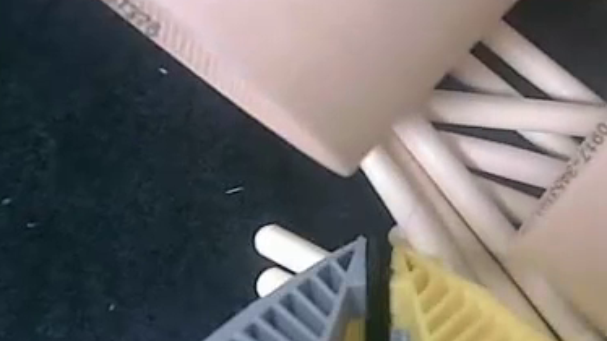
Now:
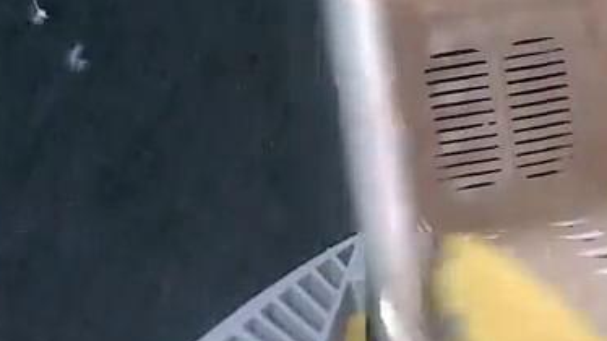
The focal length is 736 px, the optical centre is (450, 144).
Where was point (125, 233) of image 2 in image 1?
out of view
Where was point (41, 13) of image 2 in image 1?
out of view
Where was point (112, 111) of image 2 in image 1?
out of view
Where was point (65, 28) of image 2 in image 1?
out of view
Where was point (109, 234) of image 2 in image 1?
out of view
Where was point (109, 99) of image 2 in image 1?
out of view
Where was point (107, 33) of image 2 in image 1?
out of view
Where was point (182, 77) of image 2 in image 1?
out of view
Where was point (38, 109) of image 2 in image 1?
out of view
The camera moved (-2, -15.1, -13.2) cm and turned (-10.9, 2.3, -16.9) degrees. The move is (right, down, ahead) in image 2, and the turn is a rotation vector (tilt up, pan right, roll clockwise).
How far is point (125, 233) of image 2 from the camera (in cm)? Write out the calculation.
Match in image 1: out of view, so can't triangulate
Estimated depth ≈ 24.7 cm
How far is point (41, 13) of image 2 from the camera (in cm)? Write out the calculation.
Match in image 1: out of view, so can't triangulate
Estimated depth ≈ 23.8 cm
